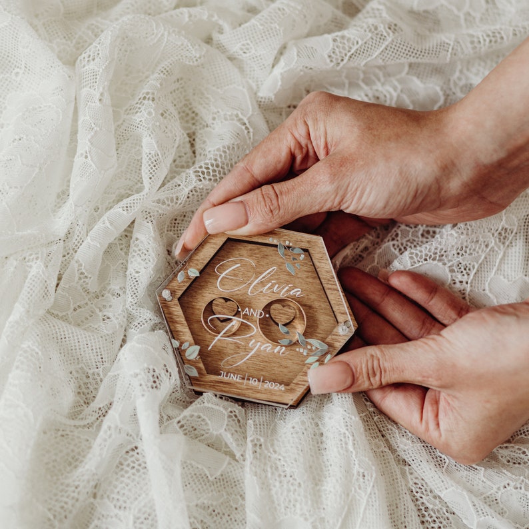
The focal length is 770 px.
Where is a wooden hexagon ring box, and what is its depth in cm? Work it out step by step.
Position in the image: (255, 315)
Edges: (168, 331), (344, 299)
Apparent span = sqrt((344 - 168)^2 + (331 - 299)^2) = 179 px
Real span: about 8.6 cm
Depth = focal length * real span / apparent span = 770 * 8.6 / 179 = 37.0 cm
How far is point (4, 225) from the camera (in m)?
0.366
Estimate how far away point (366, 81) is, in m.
0.423
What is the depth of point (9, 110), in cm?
39.0
